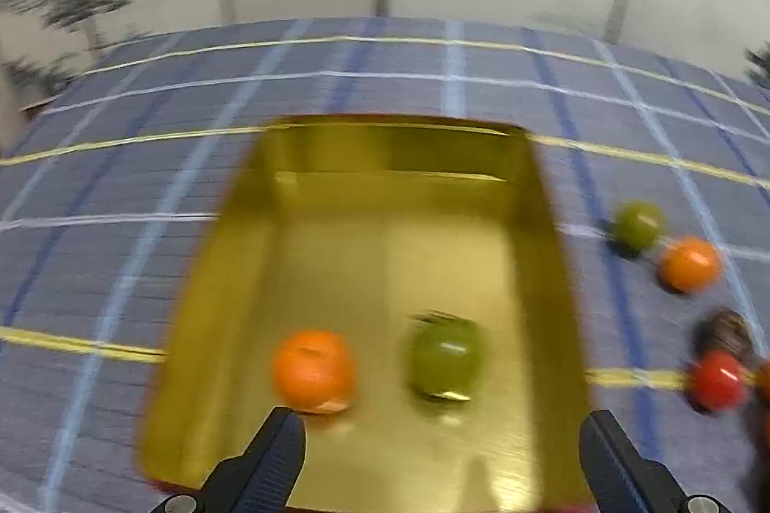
Operator: Do you know how wide the green fruit located at 447,360 is?
Robot: 3.3 cm
Operator: I'd like the distance from the camera to the gold tin tray located at 365,209.
Robot: 28.7 cm
